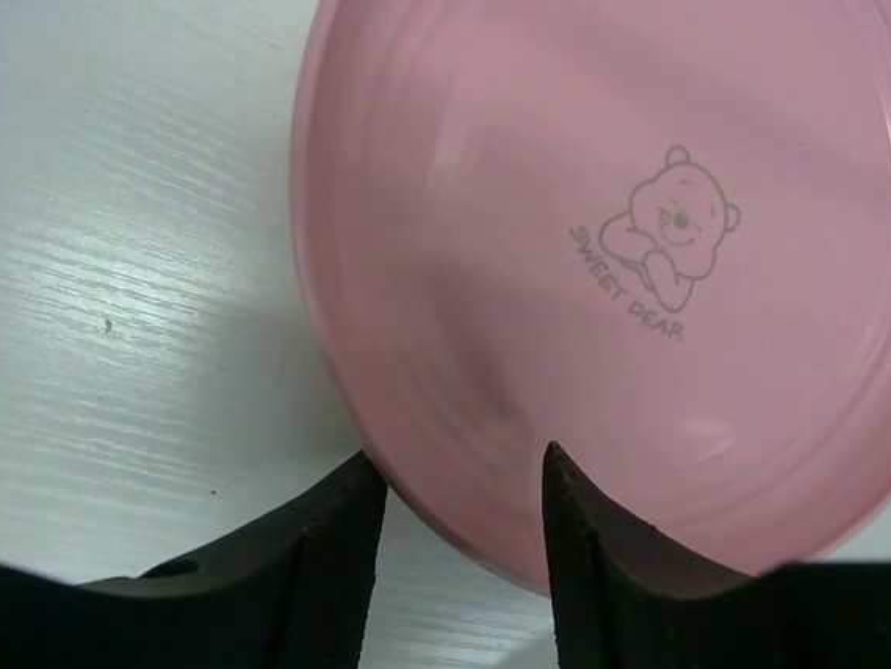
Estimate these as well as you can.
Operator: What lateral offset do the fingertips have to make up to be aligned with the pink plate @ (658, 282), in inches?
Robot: right: 2.0
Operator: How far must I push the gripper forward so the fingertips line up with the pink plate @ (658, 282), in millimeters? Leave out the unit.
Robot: 38
